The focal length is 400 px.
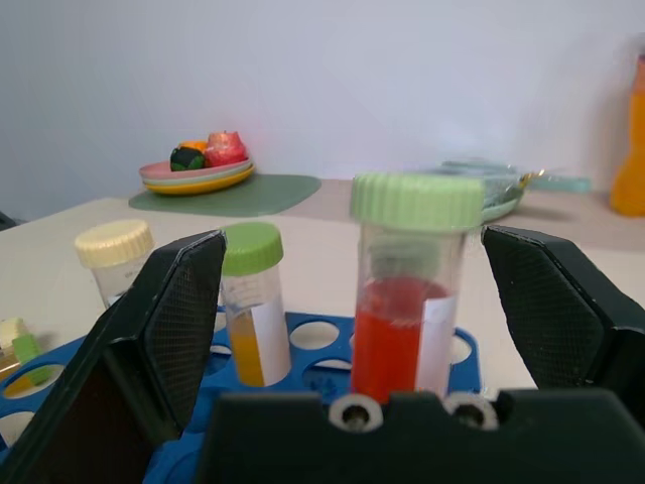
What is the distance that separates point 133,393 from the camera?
6.2 cm

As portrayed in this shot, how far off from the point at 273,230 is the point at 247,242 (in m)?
0.014

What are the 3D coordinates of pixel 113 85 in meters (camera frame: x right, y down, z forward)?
(-0.434, -0.331, 0.838)

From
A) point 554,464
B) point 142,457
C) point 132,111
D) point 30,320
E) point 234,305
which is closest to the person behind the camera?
point 554,464

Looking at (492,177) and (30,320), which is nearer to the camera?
(30,320)

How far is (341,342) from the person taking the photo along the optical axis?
21.4cm

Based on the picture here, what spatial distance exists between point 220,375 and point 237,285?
0.056m

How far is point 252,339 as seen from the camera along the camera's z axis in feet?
0.577

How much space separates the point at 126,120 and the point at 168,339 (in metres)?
0.926

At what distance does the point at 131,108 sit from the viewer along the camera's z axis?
0.842 m

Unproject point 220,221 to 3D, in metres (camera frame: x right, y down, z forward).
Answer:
(-0.135, -0.028, 0.553)

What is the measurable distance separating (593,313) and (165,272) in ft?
0.234

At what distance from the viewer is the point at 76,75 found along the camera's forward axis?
0.870 m

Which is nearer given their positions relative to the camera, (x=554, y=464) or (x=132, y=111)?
(x=554, y=464)

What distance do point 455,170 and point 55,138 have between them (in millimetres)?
968

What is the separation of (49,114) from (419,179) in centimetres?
112.8

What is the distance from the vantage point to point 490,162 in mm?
531

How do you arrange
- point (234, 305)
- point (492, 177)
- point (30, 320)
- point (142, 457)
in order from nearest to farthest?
1. point (142, 457)
2. point (234, 305)
3. point (30, 320)
4. point (492, 177)

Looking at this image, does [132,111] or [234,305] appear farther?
[132,111]

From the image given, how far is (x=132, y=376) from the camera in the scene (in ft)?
0.201

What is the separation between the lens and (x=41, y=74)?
91.3 centimetres

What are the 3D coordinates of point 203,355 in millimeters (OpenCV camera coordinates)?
(-23, 23, 81)

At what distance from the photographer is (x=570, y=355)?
0.220 ft
